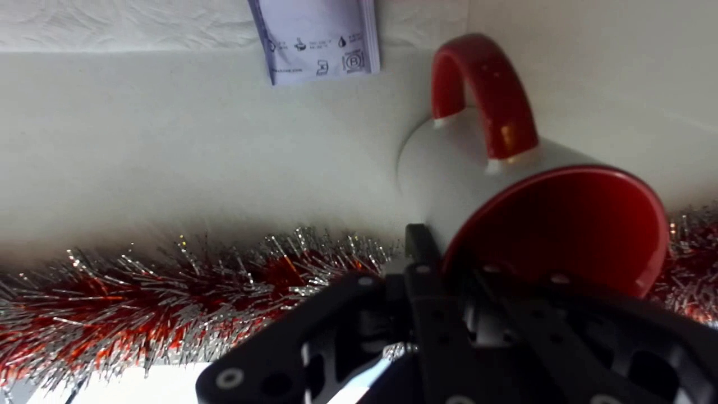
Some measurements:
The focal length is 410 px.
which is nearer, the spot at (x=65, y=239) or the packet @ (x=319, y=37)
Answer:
The packet @ (x=319, y=37)
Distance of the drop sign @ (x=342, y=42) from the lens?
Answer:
~0.204 metres
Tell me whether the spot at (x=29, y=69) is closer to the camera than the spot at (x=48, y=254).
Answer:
Yes
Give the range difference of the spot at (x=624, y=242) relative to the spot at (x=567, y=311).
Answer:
~0.045 metres
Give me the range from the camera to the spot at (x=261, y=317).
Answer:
~0.252 metres
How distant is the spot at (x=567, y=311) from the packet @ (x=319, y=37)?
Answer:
~0.161 metres
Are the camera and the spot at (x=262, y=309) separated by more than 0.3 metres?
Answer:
No
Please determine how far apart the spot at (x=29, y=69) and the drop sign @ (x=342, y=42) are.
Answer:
~0.162 metres
